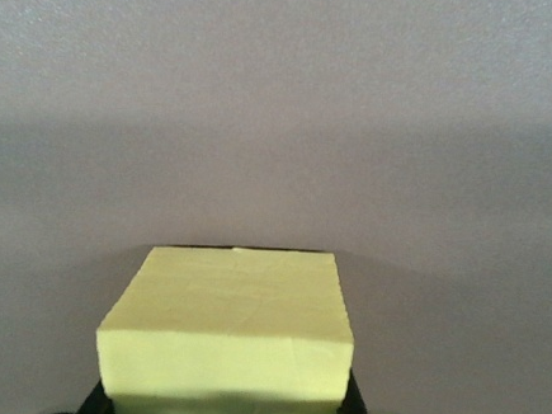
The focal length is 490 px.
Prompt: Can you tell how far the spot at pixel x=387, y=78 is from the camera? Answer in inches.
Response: I'd estimate 6.5 in.

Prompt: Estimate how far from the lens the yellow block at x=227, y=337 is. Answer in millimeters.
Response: The depth is 118 mm.

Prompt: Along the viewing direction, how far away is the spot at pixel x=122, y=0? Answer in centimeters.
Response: It's roughly 15.9 cm from the lens.

